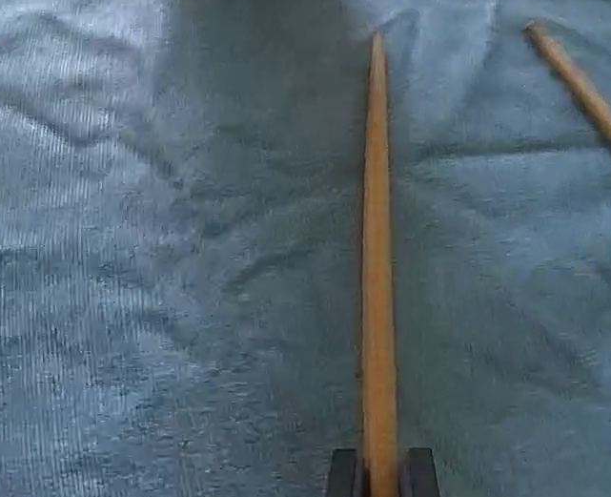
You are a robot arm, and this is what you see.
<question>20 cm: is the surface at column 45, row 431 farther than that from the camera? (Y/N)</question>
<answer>N</answer>
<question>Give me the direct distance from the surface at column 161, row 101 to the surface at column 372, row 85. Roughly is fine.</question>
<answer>7 cm</answer>
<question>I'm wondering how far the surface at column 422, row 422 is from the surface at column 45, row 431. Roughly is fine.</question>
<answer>10 cm</answer>
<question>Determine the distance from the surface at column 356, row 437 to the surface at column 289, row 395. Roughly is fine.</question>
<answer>2 cm</answer>
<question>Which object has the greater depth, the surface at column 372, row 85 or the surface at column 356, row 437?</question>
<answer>the surface at column 372, row 85</answer>
